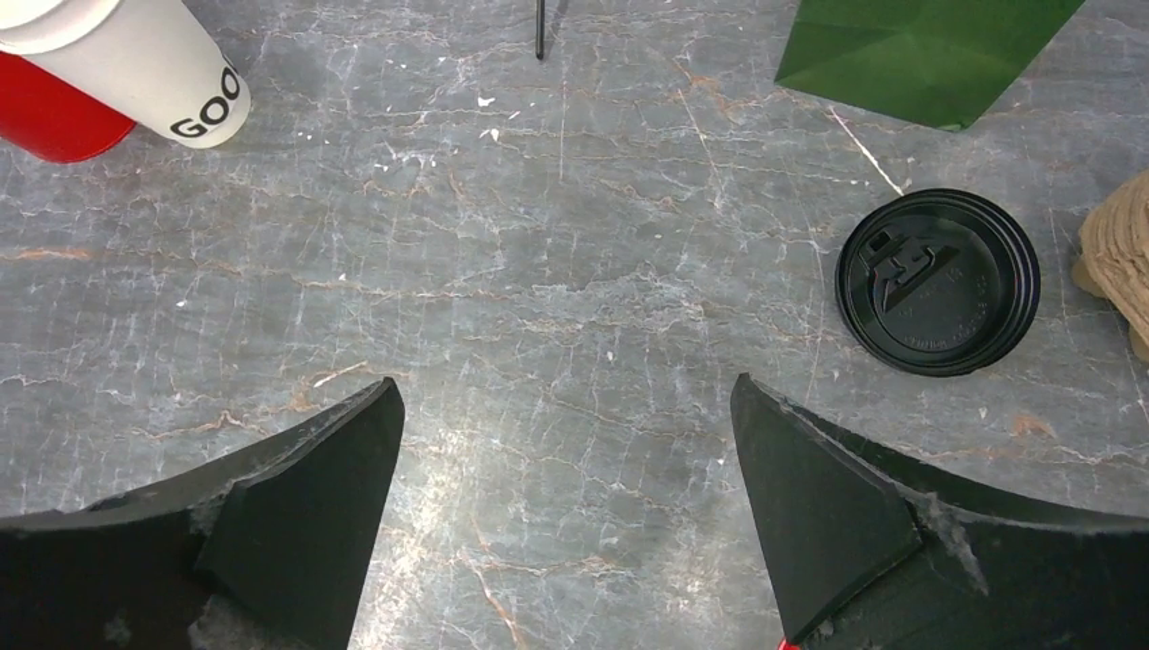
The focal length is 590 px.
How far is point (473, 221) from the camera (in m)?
0.352
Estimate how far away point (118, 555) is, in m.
0.057
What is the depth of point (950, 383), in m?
0.298
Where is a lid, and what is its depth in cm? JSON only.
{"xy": [939, 274], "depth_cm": 29.6}
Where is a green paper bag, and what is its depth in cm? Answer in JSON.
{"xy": [915, 60], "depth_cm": 29.9}
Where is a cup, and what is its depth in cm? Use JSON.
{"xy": [129, 48], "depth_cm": 30.2}
